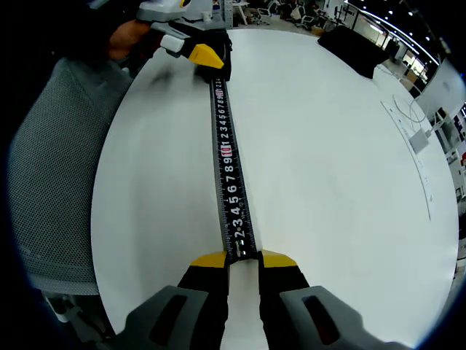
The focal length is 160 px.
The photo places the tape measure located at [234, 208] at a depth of 0.13 metres.
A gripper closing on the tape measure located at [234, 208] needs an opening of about 0.02 metres.
